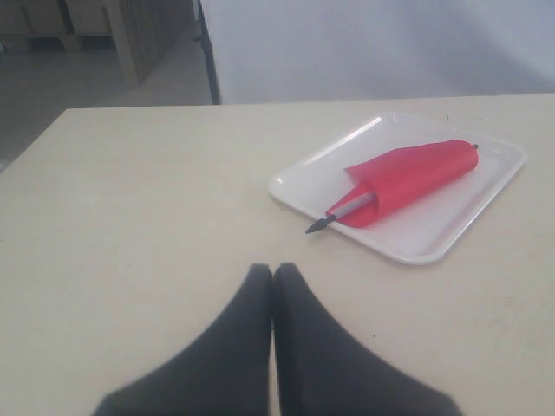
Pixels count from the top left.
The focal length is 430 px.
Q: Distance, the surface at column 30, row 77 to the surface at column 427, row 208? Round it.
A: Roughly 295 centimeters.
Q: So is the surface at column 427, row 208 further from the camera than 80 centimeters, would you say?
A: No.
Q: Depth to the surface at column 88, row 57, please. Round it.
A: Roughly 300 centimeters.
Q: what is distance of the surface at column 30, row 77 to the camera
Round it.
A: Roughly 273 centimeters.
